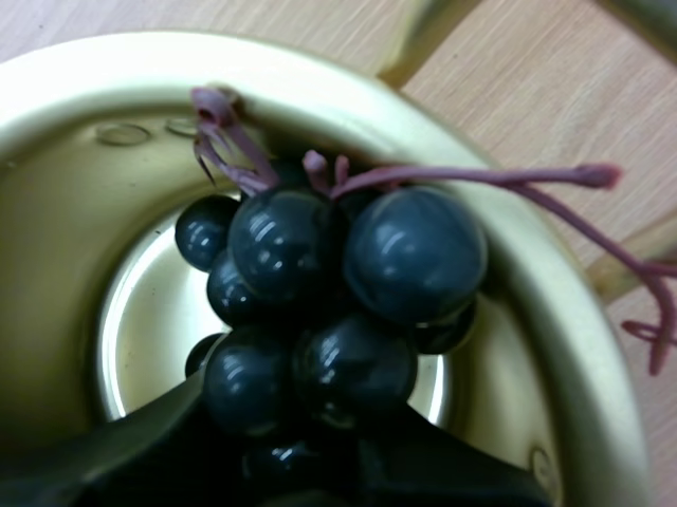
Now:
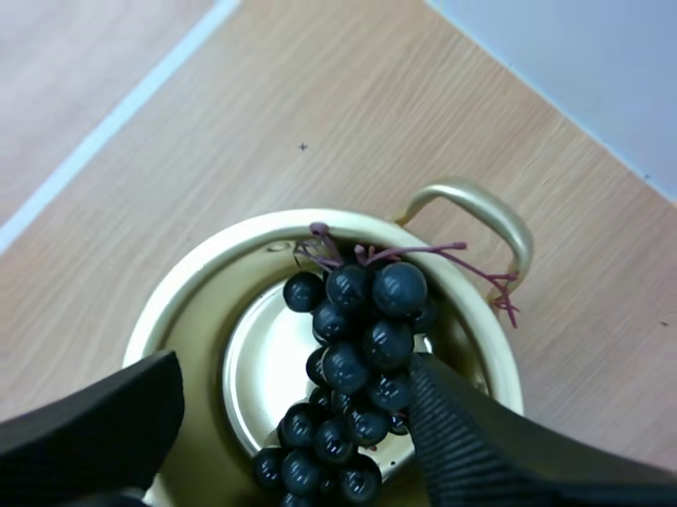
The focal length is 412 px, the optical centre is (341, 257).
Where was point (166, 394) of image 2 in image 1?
on the gripper
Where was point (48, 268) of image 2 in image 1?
out of view
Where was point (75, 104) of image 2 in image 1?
out of view
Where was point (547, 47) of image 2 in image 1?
out of view
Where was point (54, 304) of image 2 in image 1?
out of view
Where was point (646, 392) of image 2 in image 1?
out of view
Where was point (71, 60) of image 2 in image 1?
out of view
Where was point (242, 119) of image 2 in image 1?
out of view
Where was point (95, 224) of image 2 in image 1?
out of view
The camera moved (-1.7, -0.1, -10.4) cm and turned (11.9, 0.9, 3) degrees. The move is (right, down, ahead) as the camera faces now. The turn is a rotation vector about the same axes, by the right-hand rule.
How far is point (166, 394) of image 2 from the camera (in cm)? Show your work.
Same point in image 1: it moves with the camera, so can't triangulate
Depth by eye ≈ 10.7 cm
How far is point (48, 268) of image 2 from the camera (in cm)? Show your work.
Same point in image 1: out of view, so can't triangulate
Depth by eye ≈ 26.0 cm
